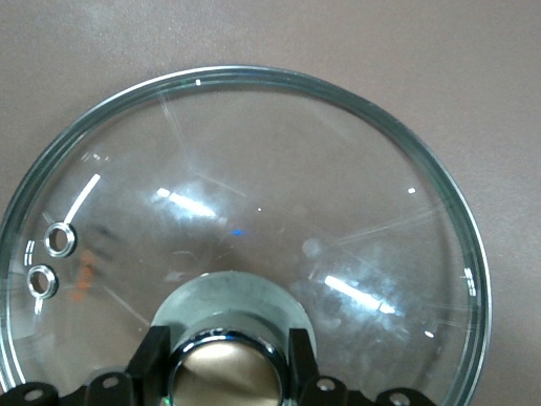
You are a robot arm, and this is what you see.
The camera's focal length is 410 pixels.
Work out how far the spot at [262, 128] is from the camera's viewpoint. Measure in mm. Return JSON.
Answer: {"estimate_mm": 190}
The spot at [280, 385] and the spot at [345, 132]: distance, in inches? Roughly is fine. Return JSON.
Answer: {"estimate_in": 4}
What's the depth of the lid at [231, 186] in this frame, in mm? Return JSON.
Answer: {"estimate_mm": 192}
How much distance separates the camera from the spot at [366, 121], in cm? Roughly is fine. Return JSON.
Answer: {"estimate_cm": 19}
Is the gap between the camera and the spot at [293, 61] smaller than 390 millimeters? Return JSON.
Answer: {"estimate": true}
